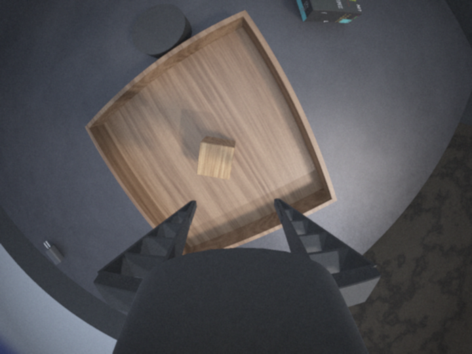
### In which direction and by how much should the end effector translate sideways to align with the tray at pixel 218,103?
Left 15 mm

### Alignment to the cube at pixel 216,157, two components please: lateral and vertical.
Left 16 mm; up 22 mm

### To aim straight at the surface at 184,39, how far up or down in the gripper's frame should the gripper travel?
Up 135 mm

### wrist cam: the plug at pixel 54,253 above or below the jaws' center line, how far
Down 186 mm

### Looking down the gripper's axis, how far ahead of the tips is the cube at pixel 216,157?
43 mm

